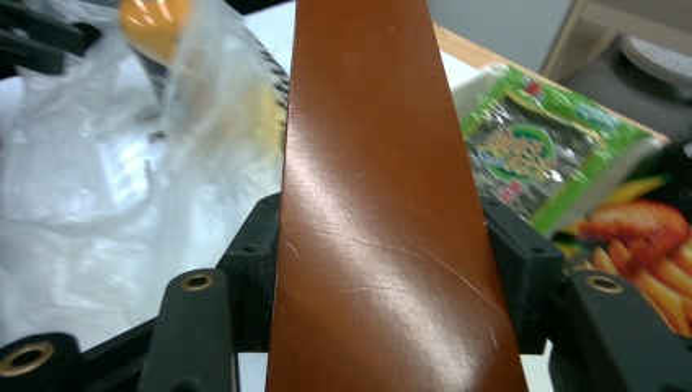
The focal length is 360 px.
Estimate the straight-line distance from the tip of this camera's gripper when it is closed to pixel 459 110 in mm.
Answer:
226

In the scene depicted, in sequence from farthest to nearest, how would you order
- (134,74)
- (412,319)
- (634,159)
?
1. (134,74)
2. (634,159)
3. (412,319)

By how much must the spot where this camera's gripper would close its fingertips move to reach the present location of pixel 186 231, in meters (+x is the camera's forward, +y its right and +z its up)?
(0.087, -0.098, -0.013)

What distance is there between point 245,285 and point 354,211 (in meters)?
0.028

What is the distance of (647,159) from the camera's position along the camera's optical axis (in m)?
0.224

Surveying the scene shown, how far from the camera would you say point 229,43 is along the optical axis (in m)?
0.251

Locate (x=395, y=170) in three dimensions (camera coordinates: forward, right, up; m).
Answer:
(0.088, 0.012, 0.006)

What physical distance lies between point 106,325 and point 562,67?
1708mm

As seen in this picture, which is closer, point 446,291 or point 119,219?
point 446,291

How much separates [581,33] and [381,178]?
5.423ft

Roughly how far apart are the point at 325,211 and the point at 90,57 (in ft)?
1.526

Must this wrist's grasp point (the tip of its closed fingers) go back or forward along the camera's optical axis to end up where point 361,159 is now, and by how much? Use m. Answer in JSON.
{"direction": "back", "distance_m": 0.023}

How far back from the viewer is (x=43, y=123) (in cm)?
34.5

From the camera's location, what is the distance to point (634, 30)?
3.719 ft

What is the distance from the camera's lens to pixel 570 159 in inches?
10.05

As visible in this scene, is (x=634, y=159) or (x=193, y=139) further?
(x=634, y=159)

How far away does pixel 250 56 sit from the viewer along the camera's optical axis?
0.843 feet

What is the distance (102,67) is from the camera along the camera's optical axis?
15.82 inches

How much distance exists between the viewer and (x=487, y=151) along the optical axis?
0.926 ft

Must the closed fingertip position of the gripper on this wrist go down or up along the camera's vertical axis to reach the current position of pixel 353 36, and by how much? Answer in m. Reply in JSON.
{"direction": "up", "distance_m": 0.057}

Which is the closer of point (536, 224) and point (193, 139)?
point (193, 139)

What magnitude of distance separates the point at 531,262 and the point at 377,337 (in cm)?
3.2

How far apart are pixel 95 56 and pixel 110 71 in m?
0.032

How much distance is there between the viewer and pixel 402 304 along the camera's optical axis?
69 mm

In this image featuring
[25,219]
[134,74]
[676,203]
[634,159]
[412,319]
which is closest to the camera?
[412,319]

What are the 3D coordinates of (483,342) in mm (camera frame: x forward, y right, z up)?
(66, 26, -27)

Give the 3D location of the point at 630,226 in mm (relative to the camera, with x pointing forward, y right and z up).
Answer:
(205, 167, -18)
